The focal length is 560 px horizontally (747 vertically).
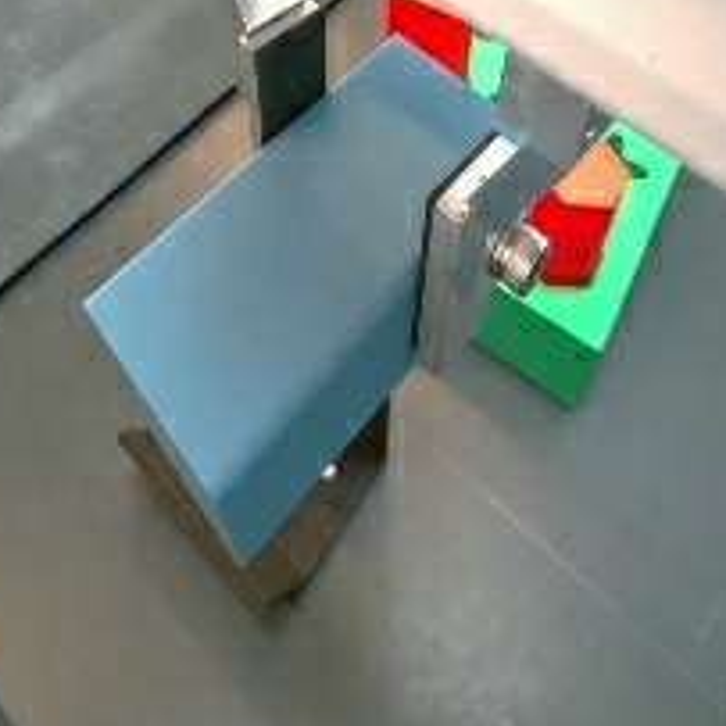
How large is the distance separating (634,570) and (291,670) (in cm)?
19.8

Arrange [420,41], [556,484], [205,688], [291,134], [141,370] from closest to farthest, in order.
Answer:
[141,370], [291,134], [205,688], [556,484], [420,41]

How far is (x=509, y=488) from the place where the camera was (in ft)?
1.13

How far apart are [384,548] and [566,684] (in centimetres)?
10.9

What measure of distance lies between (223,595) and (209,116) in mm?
332

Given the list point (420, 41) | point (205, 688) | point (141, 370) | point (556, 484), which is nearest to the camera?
point (141, 370)

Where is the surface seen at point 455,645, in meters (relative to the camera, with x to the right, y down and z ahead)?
(0.050, 0.115, 0.305)

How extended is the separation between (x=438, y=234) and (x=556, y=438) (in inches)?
10.97

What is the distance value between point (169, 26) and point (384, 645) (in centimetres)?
42.0

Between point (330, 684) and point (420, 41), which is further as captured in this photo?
point (420, 41)

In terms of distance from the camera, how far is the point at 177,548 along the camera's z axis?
0.33 m

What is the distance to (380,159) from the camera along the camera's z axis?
0.13 m

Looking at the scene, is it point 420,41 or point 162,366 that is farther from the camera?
point 420,41

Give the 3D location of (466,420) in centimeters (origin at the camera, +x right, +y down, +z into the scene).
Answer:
(6.7, 2.8, 36.6)

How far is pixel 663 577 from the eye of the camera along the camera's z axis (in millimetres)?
322

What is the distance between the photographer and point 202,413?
0.11 m

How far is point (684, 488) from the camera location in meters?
0.35

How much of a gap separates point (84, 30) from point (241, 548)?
44.6 cm

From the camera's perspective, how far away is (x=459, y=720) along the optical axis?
28.9 cm

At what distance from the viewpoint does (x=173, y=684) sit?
29.4cm

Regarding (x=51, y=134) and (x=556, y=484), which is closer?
(x=556, y=484)

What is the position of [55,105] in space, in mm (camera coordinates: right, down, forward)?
(-243, -153, 427)

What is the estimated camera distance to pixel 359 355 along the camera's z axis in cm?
11.8
